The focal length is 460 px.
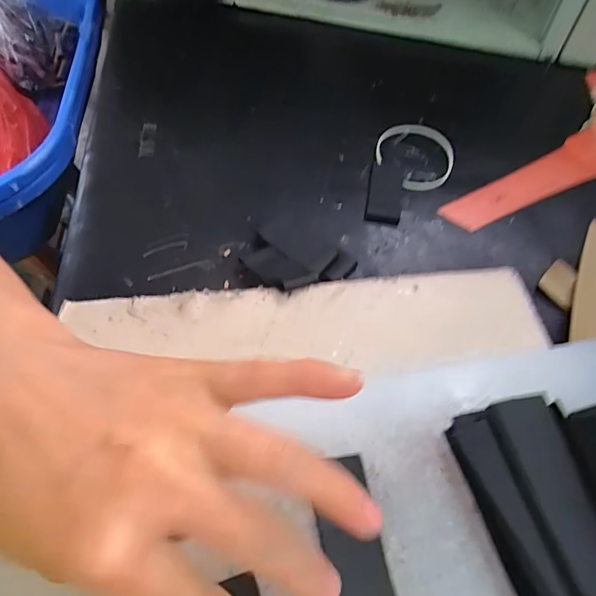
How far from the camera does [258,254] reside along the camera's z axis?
334 millimetres

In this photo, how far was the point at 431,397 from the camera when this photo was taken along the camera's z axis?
0.792 ft

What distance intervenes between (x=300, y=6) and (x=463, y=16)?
0.632ft

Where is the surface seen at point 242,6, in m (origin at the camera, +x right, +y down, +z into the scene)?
(-0.065, -0.343, 0.544)

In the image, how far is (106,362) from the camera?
0.545ft

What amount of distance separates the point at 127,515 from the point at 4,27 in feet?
2.495

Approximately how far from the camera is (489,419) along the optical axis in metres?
0.218

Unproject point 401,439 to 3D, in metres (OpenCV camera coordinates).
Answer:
(0.051, 0.070, 0.228)

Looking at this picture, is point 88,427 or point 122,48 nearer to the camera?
point 88,427

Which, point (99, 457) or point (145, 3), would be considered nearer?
point (99, 457)

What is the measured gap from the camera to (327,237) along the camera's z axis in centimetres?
34.9

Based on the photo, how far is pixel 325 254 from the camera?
13.17 inches

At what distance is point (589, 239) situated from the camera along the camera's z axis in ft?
1.179

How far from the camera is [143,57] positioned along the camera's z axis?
25.11 inches

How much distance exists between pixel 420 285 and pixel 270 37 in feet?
1.407

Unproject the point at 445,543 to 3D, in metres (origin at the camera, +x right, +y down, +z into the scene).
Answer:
(0.065, 0.109, 0.204)

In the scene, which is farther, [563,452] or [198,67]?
[198,67]

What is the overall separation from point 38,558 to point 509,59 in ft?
2.030

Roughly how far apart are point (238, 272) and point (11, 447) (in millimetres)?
213

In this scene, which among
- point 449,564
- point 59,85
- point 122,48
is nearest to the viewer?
point 449,564

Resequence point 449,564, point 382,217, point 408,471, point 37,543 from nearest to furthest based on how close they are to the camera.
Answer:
point 37,543, point 449,564, point 408,471, point 382,217

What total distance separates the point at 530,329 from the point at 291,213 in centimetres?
19.1

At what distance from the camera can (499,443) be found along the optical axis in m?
0.213
